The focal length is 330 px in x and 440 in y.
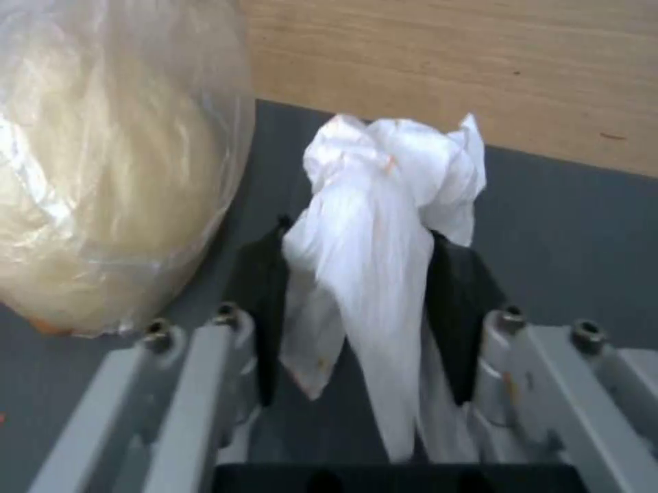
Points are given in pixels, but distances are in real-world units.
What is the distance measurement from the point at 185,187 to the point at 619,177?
188mm

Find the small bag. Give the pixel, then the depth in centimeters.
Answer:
(103, 172), 8.7 centimeters

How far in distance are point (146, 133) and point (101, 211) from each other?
0.067ft

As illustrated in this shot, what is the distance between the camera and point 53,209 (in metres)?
0.08

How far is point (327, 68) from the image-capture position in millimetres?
179

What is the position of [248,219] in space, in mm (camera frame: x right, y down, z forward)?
(-34, -8, 138)

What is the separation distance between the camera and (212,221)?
118mm

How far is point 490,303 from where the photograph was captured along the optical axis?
0.275 ft

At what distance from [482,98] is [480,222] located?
0.07 meters

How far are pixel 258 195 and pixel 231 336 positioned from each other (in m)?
0.07

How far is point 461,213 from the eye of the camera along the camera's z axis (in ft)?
0.40

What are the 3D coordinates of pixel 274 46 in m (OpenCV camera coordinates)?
(-0.032, -0.083, 0.185)

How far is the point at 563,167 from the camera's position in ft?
0.52

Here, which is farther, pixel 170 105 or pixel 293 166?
pixel 293 166

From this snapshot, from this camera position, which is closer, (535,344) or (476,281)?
(535,344)

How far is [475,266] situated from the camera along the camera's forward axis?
9.6cm

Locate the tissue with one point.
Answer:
[384,226]

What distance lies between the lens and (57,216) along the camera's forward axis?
0.273 feet

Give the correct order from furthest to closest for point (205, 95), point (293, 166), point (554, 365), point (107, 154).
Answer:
1. point (293, 166)
2. point (205, 95)
3. point (107, 154)
4. point (554, 365)
